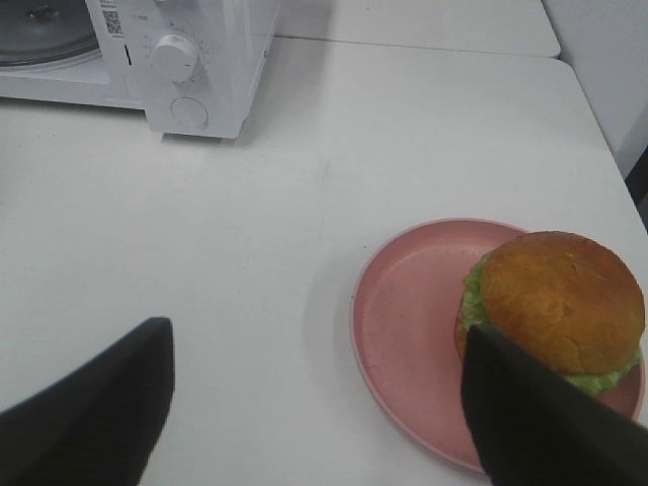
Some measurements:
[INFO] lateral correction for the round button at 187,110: left
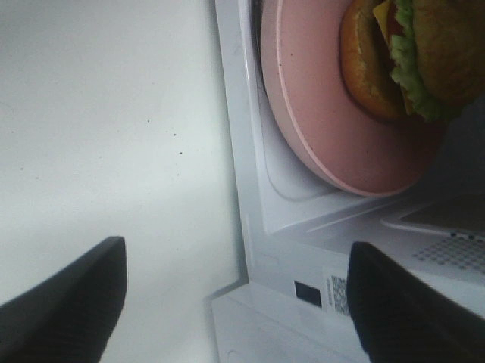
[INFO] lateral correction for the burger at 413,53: right
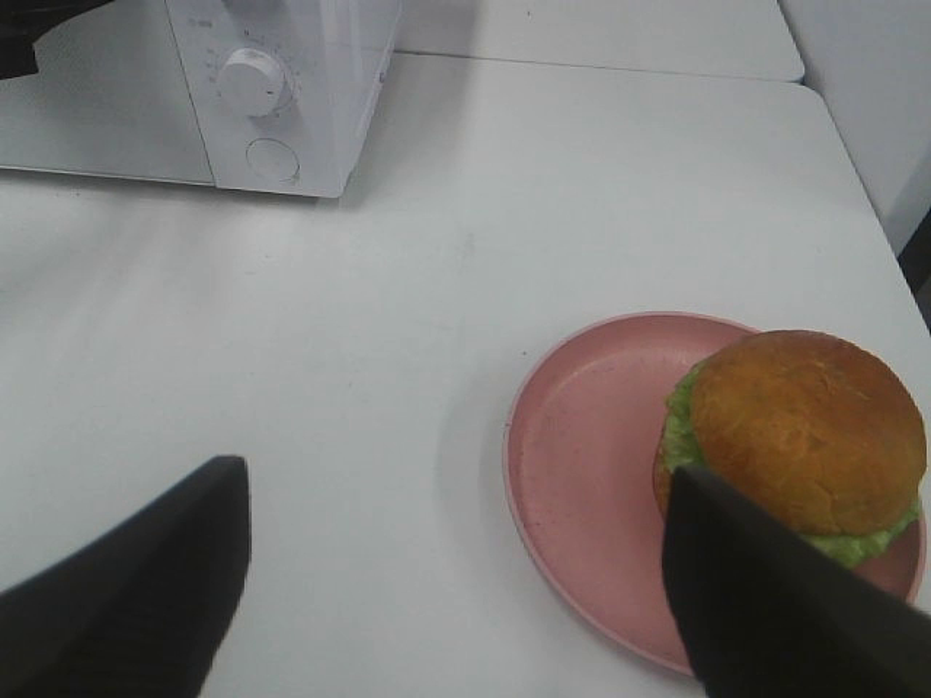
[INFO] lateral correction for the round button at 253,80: left
